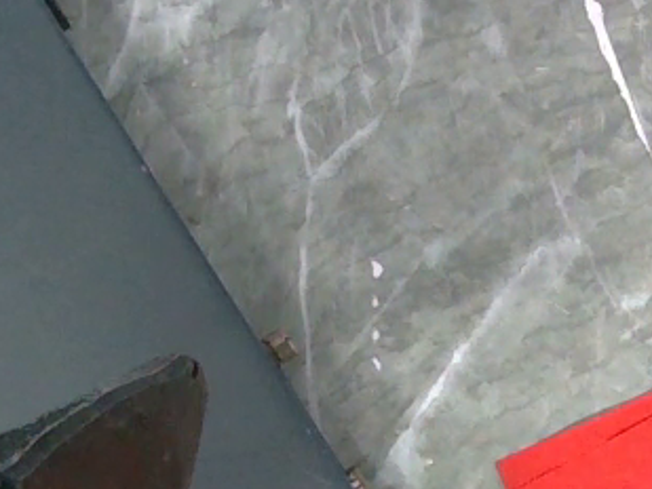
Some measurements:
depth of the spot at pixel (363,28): 12 inches
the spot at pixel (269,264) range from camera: 12 inches
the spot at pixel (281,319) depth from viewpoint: 12 inches
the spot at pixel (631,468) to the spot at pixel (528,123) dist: 5 inches
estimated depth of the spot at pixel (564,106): 12 inches
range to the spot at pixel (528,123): 12 inches
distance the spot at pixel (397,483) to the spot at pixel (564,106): 5 inches
